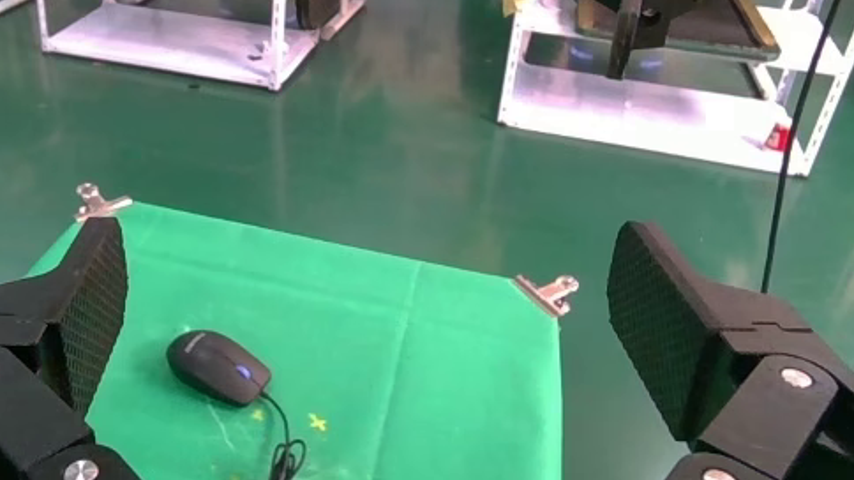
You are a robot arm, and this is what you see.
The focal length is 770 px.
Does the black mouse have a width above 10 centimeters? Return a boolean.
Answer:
false
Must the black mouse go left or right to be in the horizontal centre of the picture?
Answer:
right
